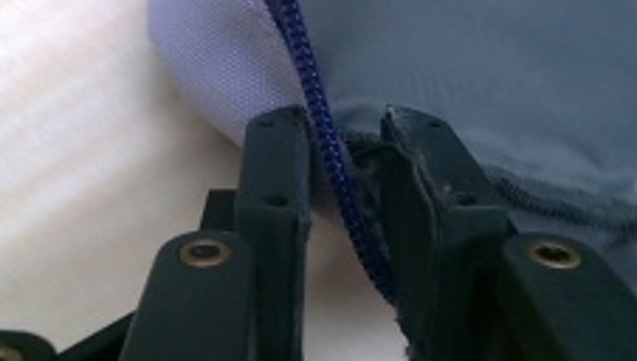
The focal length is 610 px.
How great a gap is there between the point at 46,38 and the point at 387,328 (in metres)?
0.100

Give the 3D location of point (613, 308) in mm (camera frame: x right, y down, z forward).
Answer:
(30, 13, 65)

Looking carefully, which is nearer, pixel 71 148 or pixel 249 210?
pixel 249 210

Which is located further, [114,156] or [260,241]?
[114,156]

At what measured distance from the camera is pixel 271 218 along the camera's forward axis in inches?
2.99

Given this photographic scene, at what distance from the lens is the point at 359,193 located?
0.102 m

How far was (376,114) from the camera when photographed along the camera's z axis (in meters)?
0.139

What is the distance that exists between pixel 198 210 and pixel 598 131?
10.2 centimetres

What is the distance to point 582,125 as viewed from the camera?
157 mm

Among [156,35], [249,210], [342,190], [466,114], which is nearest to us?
[249,210]

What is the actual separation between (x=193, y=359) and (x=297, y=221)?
0.024 meters

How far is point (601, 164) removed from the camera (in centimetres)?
15.3

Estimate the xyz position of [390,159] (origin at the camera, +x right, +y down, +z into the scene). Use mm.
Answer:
(11, -3, 97)

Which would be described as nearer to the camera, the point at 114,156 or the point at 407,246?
the point at 407,246

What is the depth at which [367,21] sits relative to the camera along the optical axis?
0.152 metres

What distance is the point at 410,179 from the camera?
88 mm

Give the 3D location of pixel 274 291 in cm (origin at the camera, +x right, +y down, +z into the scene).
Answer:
(-0.6, 1.4, 7.7)

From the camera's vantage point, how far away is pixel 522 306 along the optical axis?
67 millimetres

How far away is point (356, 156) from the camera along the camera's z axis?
0.405ft

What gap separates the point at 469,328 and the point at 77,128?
9.3 centimetres

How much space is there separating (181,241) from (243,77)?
0.146 feet

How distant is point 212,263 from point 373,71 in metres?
0.088

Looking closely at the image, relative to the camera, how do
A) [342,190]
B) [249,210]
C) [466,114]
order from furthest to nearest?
[466,114] > [342,190] > [249,210]
